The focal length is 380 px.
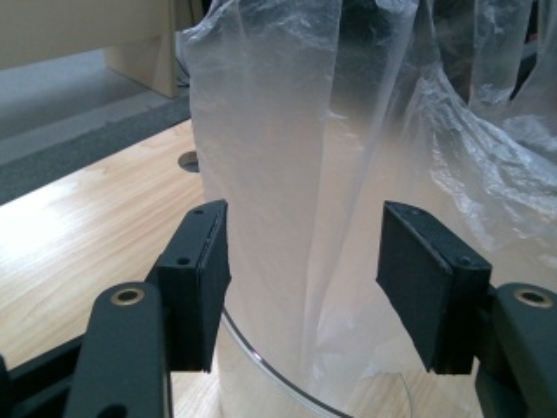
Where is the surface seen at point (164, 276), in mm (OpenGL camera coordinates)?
(-21, -13, -71)

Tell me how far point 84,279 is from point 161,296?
0.301 m

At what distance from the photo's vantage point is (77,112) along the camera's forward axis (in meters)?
1.759

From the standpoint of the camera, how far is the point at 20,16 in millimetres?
1282

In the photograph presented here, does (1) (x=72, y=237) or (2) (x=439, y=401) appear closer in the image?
(2) (x=439, y=401)

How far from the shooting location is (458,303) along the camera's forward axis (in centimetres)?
7.3

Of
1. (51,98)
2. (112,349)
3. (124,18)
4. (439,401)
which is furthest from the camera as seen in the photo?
(51,98)

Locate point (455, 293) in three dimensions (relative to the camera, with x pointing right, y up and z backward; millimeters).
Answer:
(34, -16, -72)

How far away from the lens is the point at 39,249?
344mm

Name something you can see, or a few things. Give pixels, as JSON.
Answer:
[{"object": "bag", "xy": [338, 175]}]

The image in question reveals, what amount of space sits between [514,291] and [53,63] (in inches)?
101.41

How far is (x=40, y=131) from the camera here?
5.268 feet

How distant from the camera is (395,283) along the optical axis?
0.094 m

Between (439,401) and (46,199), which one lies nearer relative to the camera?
(439,401)

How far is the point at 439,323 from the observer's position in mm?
75

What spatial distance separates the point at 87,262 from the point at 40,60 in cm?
142.4

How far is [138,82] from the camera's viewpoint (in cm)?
207.9
